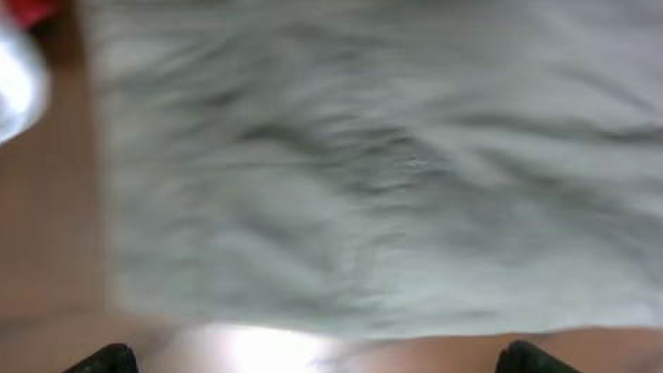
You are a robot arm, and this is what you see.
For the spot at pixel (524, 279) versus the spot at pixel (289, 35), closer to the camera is the spot at pixel (289, 35).
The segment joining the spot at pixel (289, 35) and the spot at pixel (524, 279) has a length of 7.0 inches.
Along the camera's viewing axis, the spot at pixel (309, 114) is 8.4 inches out.
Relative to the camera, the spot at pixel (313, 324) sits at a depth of 9.4 inches.
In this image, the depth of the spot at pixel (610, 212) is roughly 9.8 inches.
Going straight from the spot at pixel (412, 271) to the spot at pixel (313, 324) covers 2.4 inches.
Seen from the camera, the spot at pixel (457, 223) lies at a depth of 9.3 inches.
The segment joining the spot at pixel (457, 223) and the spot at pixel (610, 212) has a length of 3.4 inches.
